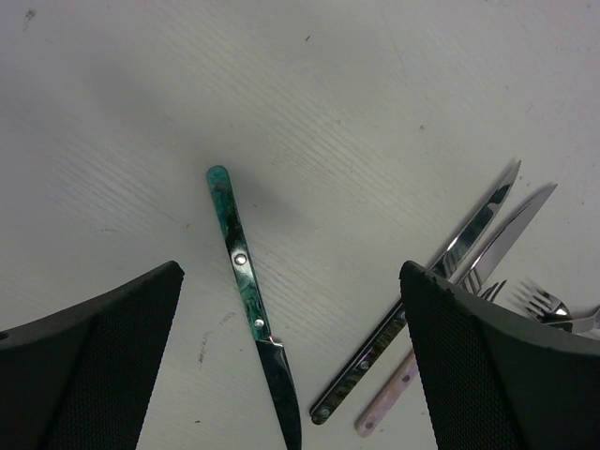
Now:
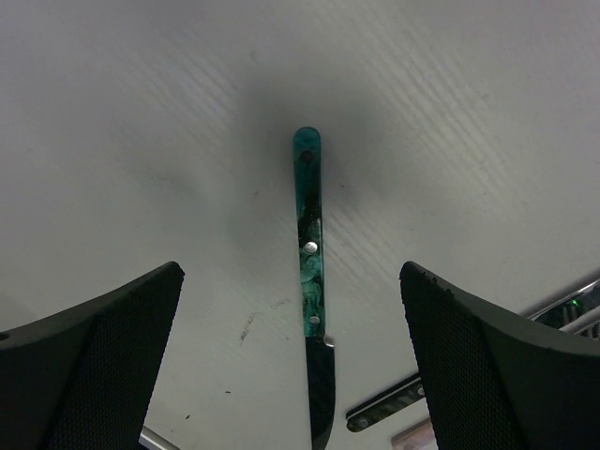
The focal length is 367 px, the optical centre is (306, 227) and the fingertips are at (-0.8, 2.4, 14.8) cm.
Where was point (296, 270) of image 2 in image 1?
[233, 283]
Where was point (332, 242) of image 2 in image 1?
[257, 252]
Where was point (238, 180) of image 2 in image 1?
[170, 217]
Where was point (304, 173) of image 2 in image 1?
[221, 200]
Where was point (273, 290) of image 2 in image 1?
[218, 307]
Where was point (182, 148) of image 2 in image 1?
[119, 201]
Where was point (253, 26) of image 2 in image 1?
[162, 100]
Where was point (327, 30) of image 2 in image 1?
[217, 94]
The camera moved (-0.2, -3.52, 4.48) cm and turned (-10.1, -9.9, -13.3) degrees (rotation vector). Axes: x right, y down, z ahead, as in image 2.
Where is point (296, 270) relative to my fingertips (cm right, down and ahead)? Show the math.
Match in image 1: (233, 283)
Lens distortion: small
Corrected for the turn = (233, 283) rotated by (10.1, 9.9, 13.3) degrees = (294, 207)
Shift in y = 207 - 270 = -63 px
Pixels from centre = 207 - 227 = -20 px
Depth = (focal length * move down - pixels from centre * move ahead) / shift = (367 * (-3.52) - (-20) * 4.48) / (-63) = (-1291.84 - (-89.6)) / (-63) = -1202.24 / (-63) = 19.1 cm
Right of the camera = (x - centre x) * depth / focal length = (296 - 306) * 19.1 / 367 = -0.5 cm
Down from the camera = (y - centre y) * depth / focal length = (270 - 227) * 19.1 / 367 = 2.2 cm
Offset = (right, down, depth) - fingertips = (-0.5, 2.2, 19.1) - (-0.8, 2.4, 14.8) = (0.3, -0.2, 4.3) cm
Would closing now pinch that exact spot? no
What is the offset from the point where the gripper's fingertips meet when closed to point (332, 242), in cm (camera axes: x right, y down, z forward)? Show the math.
Match in image 1: (257, 252)
Lens distortion: small
Corrected for the turn = (257, 252) rotated by (10.1, 9.9, 13.3) degrees = (323, 183)
Shift in y = 183 - 242 = -59 px
Pixels from centre = 183 - 227 = -44 px
Depth = (focal length * move down - pixels from centre * move ahead) / shift = (367 * (-3.52) - (-44) * 4.48) / (-59) = (-1291.84 - (-197.12)) / (-59) = -1094.72 / (-59) = 18.6 cm
Right of the camera = (x - centre x) * depth / focal length = (332 - 306) * 18.6 / 367 = 1.3 cm
Down from the camera = (y - centre y) * depth / focal length = (242 - 227) * 18.6 / 367 = 0.8 cm
Offset = (right, down, depth) - fingertips = (1.3, 0.8, 18.6) - (-0.8, 2.4, 14.8) = (2.1, -1.6, 3.8) cm
Would closing now pinch that exact spot? no
